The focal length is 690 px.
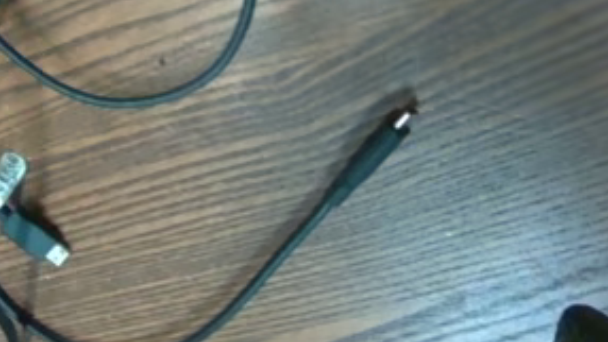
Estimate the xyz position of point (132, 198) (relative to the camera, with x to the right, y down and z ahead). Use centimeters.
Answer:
(-6.3, 1.0, 25.3)

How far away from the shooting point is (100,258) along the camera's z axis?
268 millimetres

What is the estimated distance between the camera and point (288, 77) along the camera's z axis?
0.727ft

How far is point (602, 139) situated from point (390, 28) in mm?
69

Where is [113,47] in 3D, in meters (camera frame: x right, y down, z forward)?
(-0.066, -0.042, 0.231)

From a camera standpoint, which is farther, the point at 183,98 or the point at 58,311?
the point at 58,311

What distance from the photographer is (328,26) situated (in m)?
0.212

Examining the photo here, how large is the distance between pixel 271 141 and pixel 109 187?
0.220 feet

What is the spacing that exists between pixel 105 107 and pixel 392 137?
0.328 ft

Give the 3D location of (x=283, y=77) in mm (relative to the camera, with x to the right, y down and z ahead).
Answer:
(-7, -30, 222)

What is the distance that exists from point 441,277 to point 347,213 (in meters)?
0.037

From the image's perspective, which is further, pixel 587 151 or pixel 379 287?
pixel 379 287

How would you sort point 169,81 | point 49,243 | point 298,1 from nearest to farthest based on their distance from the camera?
point 298,1 → point 169,81 → point 49,243

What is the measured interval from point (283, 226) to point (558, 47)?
106 millimetres

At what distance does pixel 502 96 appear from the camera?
0.210 metres

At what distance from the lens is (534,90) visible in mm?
207

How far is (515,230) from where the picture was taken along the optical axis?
22.6cm

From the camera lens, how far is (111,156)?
0.815 ft

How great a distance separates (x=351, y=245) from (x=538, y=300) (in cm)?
6.1

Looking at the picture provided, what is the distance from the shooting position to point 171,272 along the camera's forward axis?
263 mm

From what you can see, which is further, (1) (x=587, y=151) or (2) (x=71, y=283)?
(2) (x=71, y=283)

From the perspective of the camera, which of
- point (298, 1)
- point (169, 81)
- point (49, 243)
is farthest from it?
point (49, 243)

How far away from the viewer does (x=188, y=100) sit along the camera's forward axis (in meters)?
0.233
